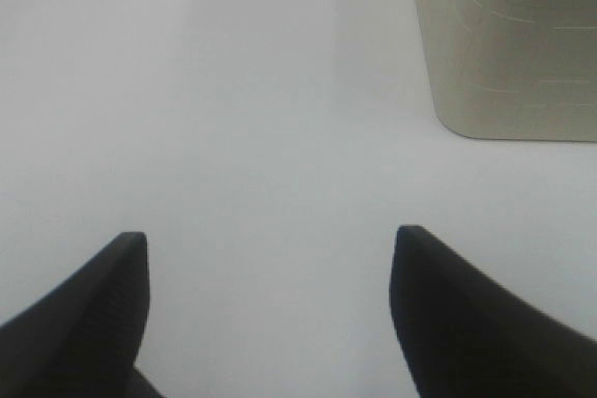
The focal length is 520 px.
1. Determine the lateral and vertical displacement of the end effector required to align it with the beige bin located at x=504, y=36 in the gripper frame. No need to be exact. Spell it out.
right sixteen centimetres and up one centimetre
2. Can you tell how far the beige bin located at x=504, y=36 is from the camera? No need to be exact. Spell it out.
thirty-three centimetres
